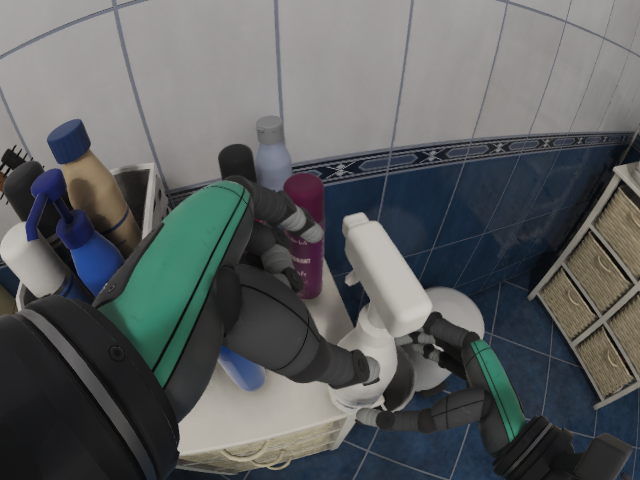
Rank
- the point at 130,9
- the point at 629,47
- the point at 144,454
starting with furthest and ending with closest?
1. the point at 629,47
2. the point at 130,9
3. the point at 144,454

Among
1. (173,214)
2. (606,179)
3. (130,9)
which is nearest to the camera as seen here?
(173,214)

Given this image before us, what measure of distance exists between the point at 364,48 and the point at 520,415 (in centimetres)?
47.9

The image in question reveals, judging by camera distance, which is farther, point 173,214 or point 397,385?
point 397,385

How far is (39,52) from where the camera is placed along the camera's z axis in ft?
0.84

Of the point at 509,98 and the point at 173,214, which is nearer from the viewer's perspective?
the point at 173,214

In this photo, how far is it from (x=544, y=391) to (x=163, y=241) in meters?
1.41

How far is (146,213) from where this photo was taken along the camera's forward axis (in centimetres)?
27.5

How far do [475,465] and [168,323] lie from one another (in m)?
1.19

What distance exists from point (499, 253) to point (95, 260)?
3.972 feet

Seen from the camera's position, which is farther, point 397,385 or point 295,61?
point 397,385

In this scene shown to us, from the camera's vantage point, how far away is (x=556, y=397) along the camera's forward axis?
94.7 centimetres

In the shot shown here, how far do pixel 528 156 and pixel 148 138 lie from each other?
85.9 cm

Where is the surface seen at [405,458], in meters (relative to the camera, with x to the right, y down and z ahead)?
(0.275, 0.702, 0.865)

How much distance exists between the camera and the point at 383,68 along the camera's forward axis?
1.479ft

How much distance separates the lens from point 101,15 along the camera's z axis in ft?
0.87

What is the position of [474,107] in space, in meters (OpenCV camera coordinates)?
(0.303, -0.260, 0.556)

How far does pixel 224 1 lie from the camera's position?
31.4 cm

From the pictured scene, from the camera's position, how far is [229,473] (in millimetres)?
744

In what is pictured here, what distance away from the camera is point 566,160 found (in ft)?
2.62

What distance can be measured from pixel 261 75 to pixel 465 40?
345 millimetres

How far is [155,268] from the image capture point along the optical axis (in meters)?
0.08

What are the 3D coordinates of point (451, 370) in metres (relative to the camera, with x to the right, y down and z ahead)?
(0.133, 0.132, 0.294)
